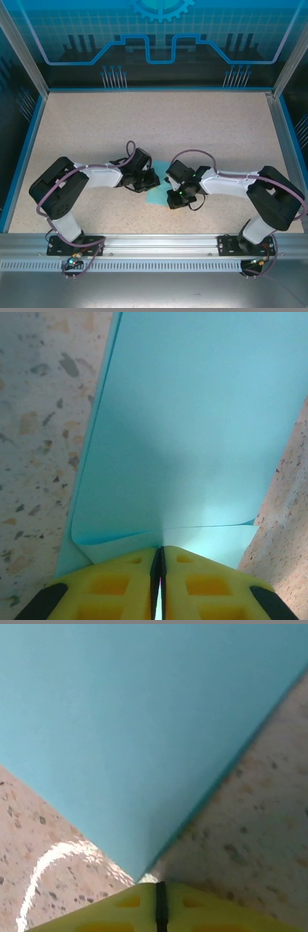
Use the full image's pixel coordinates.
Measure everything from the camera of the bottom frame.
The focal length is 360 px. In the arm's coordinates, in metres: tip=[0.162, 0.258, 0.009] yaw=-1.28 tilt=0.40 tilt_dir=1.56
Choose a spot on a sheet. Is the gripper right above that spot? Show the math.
Sheet: pixel (127, 680)
Where the gripper would land: (165, 895)
Gap right in the image ~ -0.008 m
Gap up in the image ~ 0.054 m
Image right, in the arm's axes = (cos(yaw), sin(yaw)) = (cos(-1.28), sin(-1.28)) = (0.287, -0.958)
Image up, in the arm's axes = (-sin(yaw), cos(yaw)) = (0.958, 0.287)
Move = gap right * image right + gap up * image up = -0.008 * (0.287, -0.958) + 0.054 * (0.958, 0.287) = (0.049, 0.023) m
Goal = tip + move = (0.162, 0.258) + (0.049, 0.023) = (0.211, 0.281) m
Distance to move = sqrt(0.049**2 + 0.023**2) = 0.054 m
Lined up (within 0.02 m)? 0.054 >= 0.02, so no
